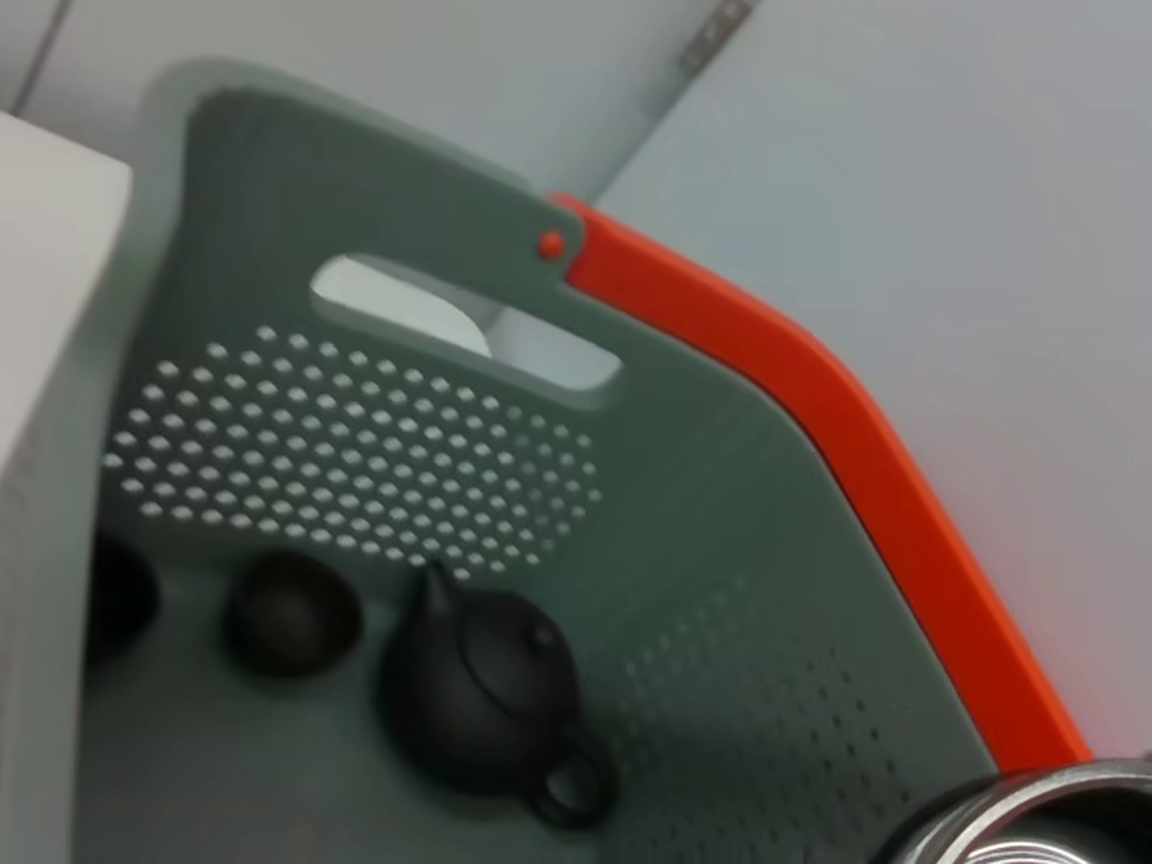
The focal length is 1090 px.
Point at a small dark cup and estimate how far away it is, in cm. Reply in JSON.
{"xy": [294, 620], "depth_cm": 36.8}
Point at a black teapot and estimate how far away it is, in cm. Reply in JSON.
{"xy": [477, 674], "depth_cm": 36.9}
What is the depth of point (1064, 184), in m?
0.379
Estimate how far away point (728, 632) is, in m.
0.387
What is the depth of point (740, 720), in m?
0.375
